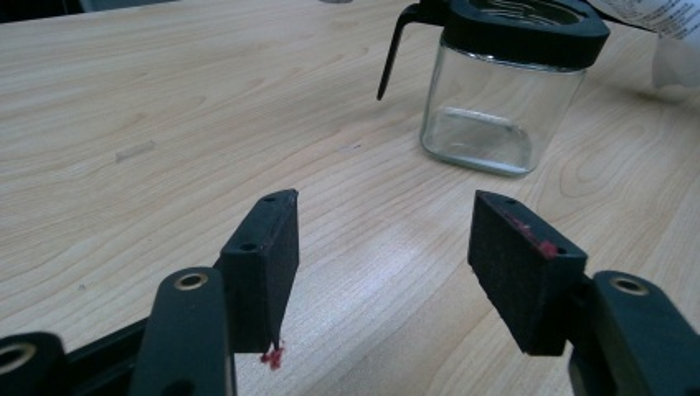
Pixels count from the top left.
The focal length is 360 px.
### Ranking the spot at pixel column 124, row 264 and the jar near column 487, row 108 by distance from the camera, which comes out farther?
The jar near column 487, row 108 is deeper.

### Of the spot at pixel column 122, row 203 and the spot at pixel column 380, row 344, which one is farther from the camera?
I think the spot at pixel column 122, row 203.

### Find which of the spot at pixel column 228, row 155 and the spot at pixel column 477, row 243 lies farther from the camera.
I'd go with the spot at pixel column 228, row 155.

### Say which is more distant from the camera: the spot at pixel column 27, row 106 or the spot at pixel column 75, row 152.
That's the spot at pixel column 27, row 106.

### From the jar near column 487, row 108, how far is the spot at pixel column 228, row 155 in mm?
Just about 147 millimetres.

